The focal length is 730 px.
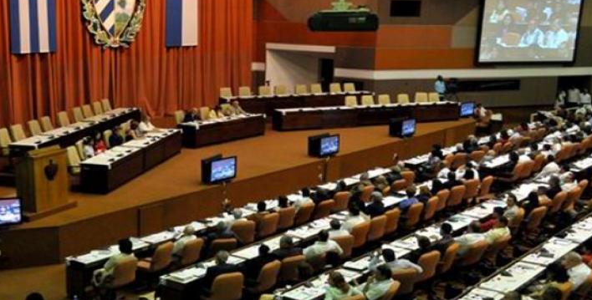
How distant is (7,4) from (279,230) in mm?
8560

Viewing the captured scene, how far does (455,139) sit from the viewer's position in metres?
20.8

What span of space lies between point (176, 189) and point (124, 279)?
3921 millimetres

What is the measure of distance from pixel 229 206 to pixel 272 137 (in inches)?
211

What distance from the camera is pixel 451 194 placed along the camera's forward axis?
1290cm

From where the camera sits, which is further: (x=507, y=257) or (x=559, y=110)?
(x=559, y=110)

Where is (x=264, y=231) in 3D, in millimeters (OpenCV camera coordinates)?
(-481, 1244, 11282)

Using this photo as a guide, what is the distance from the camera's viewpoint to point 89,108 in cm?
1724

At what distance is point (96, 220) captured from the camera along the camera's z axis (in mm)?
11217

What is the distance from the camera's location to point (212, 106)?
893 inches

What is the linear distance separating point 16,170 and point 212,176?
3.48m

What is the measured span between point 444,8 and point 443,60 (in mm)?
1726

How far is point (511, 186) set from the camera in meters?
15.4

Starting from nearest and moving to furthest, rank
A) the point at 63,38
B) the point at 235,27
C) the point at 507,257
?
the point at 507,257, the point at 63,38, the point at 235,27

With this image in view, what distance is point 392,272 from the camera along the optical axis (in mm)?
8784

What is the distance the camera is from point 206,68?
22224 millimetres

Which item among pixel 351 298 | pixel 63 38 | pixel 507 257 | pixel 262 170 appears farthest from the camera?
pixel 63 38

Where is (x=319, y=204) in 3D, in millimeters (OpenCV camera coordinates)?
(395, 901, 12177)

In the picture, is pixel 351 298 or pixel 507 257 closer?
pixel 351 298

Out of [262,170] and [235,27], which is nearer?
[262,170]

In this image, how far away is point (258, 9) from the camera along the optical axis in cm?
2547

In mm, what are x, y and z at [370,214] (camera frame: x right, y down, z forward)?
(1153, 1003, 11444)

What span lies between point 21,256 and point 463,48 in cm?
1818
